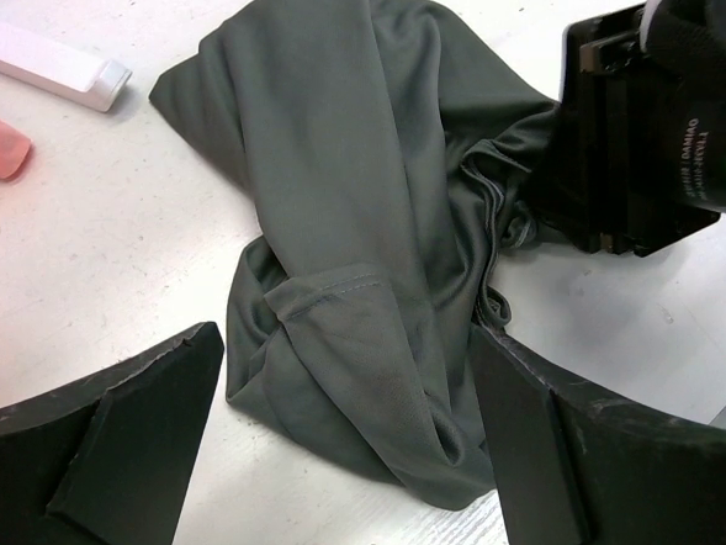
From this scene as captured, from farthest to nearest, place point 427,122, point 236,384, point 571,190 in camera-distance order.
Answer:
point 427,122 > point 236,384 > point 571,190

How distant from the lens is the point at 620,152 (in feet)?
0.625

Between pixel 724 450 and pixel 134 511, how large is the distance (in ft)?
0.333

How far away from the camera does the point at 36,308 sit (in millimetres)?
279

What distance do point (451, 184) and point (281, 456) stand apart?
18.5cm

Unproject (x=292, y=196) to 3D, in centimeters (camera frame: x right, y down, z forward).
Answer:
(-4.0, -4.3, 27.8)

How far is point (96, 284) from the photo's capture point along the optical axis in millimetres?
287

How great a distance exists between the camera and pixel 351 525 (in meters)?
0.241

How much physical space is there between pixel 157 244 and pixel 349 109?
144 millimetres

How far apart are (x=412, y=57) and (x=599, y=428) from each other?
0.308 metres

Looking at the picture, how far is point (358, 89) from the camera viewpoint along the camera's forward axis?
0.937 ft

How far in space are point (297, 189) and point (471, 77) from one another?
5.99 inches

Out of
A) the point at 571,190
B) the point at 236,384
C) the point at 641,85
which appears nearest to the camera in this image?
the point at 641,85

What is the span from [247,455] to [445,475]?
0.104 m

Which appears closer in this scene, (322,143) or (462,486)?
(462,486)

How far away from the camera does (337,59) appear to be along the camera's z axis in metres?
0.296

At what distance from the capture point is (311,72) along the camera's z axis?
29.6 cm

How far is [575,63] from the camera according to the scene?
7.73 inches

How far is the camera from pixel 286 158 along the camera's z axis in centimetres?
29.5

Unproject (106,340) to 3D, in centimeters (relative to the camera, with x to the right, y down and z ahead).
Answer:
(-14.7, 3.9, 27.4)

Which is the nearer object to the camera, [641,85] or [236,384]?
[641,85]

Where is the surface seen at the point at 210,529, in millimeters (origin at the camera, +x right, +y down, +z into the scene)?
(-76, 128, 237)
